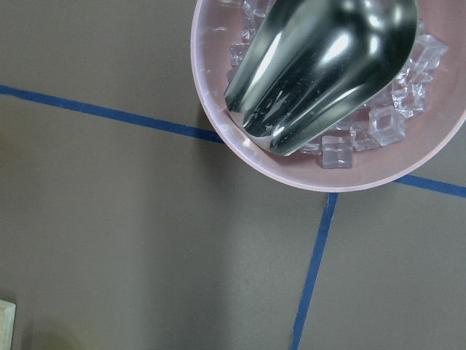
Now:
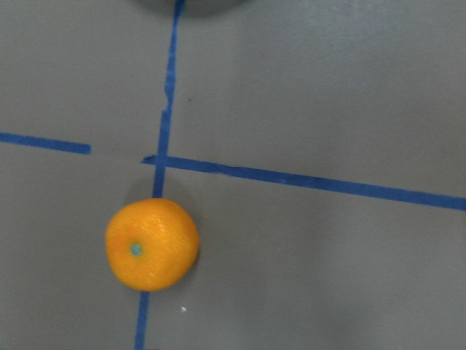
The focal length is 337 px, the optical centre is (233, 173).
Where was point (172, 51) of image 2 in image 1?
out of view
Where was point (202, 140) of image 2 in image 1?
out of view
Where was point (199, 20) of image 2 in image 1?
out of view
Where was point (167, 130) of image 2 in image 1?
out of view
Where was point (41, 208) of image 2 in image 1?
out of view
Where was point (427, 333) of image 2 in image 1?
[124, 212]
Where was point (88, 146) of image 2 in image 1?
out of view
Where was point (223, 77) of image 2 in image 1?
out of view
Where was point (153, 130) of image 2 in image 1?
out of view
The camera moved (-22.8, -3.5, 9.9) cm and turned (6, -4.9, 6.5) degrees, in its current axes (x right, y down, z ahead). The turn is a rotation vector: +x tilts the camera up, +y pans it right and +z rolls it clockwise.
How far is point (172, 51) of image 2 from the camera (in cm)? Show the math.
Same point in image 1: out of view, so can't triangulate
Depth by eye ≈ 28.9 cm
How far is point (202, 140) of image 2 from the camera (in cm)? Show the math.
Same point in image 1: out of view, so can't triangulate
Depth by eye ≈ 28.6 cm
